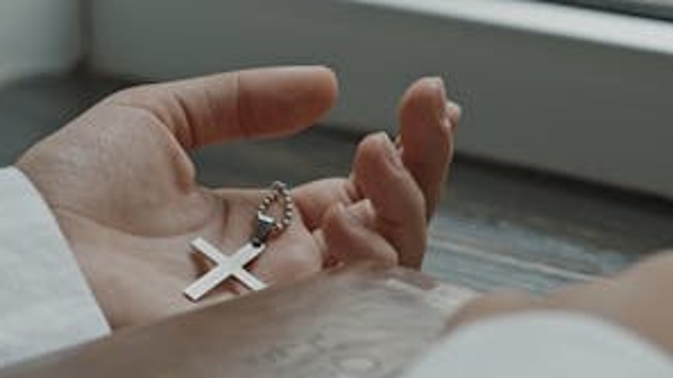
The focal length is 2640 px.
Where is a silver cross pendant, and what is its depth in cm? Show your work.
Pixel: (248, 252)
Opposite edges: (193, 299), (291, 195)
Apparent size = √((291 - 193)² + (299 - 195)²) = 143 px
Physical size ≈ 4.9 cm
Distance = focal length · physical size / apparent size = 2640 · 4.9 / 143 = 90.5 cm
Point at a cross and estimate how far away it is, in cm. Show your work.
Pixel: (225, 268)
Opposite edges: (184, 290), (263, 250)
Apparent size = √((263 - 184)² + (290 - 250)²) = 89 px
Physical size ≈ 3.0 cm
Distance = focal length · physical size / apparent size = 2640 · 3.0 / 89 = 89.0 cm
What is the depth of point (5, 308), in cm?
80.6
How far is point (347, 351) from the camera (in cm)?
71.3
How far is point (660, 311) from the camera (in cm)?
62.2
